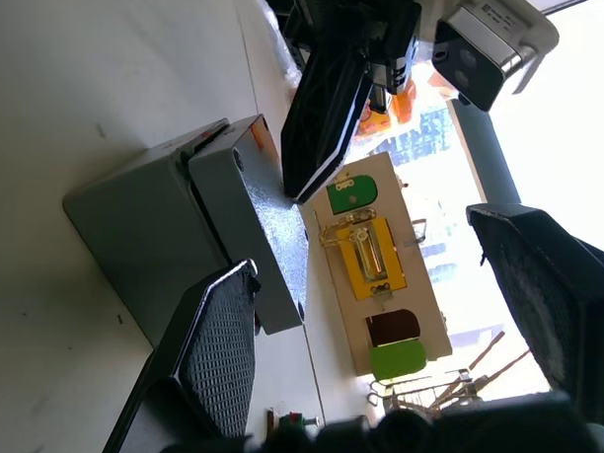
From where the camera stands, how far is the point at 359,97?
0.581 ft

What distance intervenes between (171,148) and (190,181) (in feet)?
0.051

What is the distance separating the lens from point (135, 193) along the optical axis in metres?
0.109

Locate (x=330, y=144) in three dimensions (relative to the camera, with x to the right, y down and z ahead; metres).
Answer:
(0.011, -0.033, 0.155)

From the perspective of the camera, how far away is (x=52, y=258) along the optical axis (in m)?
0.099

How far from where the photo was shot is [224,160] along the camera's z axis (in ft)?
0.374

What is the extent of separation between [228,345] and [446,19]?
143 millimetres

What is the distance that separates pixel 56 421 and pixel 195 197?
65 millimetres

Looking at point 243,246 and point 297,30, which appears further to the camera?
point 297,30

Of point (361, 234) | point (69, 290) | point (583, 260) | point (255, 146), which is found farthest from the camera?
point (361, 234)

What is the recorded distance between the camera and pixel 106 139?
0.427 feet

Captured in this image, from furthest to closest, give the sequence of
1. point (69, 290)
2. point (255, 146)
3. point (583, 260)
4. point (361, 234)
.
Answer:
point (361, 234) → point (255, 146) → point (69, 290) → point (583, 260)

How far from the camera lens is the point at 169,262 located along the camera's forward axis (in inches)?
4.65

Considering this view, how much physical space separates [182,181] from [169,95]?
0.332 feet

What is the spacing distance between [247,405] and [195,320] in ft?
0.080

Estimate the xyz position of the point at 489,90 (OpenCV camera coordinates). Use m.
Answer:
(0.076, -0.055, 0.154)

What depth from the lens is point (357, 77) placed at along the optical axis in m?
0.159

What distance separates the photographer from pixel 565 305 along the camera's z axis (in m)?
0.061

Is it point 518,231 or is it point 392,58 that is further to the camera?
point 392,58

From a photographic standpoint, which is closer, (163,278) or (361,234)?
(163,278)

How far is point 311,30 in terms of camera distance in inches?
6.23

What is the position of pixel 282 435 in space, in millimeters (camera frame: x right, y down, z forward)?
(-3, 32, 58)

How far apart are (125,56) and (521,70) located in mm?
158
